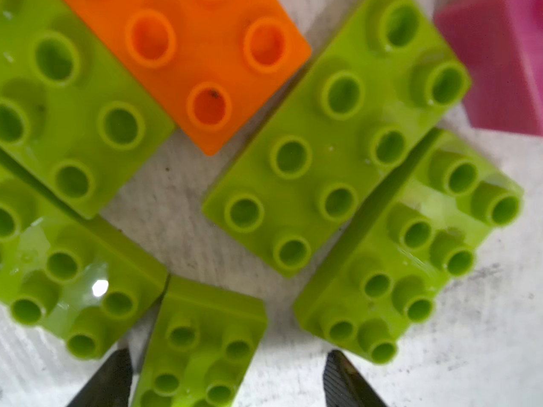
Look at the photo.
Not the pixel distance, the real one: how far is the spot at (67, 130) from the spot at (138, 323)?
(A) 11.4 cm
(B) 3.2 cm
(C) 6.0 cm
C
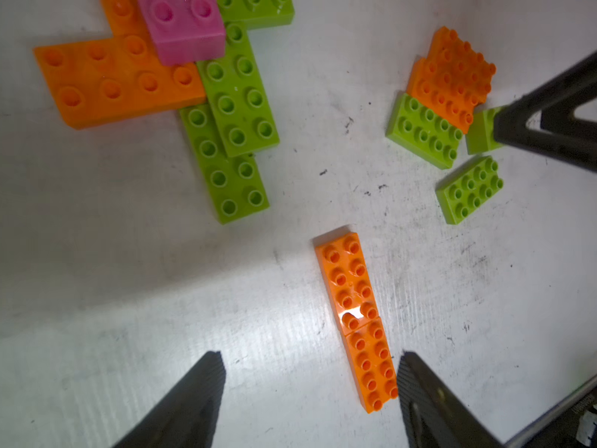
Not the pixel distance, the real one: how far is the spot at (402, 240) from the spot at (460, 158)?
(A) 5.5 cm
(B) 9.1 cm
B
